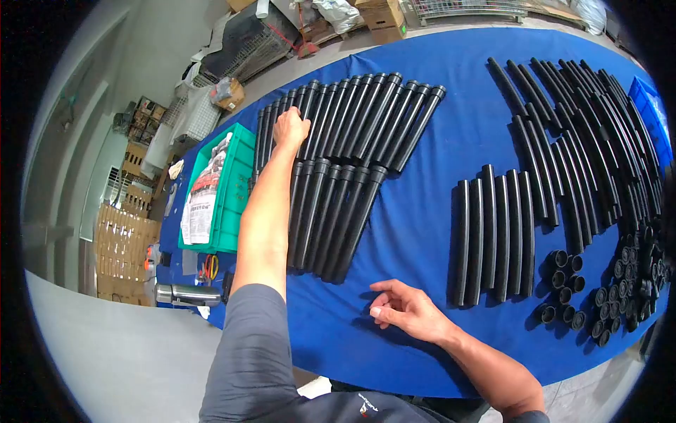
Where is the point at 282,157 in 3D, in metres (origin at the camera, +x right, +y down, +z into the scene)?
(-0.127, -0.107, 0.379)

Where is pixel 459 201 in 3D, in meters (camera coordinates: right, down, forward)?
(0.199, -0.023, 0.356)

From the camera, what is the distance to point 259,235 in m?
0.280

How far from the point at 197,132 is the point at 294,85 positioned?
2.553 metres

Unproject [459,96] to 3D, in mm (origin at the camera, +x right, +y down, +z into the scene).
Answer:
(264, -284, 414)

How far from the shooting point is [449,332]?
0.871 ft

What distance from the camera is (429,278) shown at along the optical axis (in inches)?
14.11

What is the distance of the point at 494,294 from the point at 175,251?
4.450 feet

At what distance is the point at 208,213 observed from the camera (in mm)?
518

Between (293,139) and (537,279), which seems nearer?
(537,279)

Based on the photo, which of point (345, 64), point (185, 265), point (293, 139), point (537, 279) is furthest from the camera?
point (185, 265)

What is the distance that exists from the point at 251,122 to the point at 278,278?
0.804 m

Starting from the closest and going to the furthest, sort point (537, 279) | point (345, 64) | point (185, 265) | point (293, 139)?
1. point (537, 279)
2. point (293, 139)
3. point (345, 64)
4. point (185, 265)

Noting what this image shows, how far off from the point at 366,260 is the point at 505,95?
503 mm

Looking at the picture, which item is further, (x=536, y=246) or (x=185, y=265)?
(x=185, y=265)

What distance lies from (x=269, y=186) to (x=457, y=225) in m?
0.330

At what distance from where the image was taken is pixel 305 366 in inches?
15.95

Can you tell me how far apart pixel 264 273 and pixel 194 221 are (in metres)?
0.453

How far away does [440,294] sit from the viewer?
341 mm

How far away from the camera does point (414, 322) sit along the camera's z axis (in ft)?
0.913

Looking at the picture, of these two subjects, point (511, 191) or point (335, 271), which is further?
point (335, 271)

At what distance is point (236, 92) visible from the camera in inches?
92.41

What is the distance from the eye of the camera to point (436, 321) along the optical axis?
27.6 cm
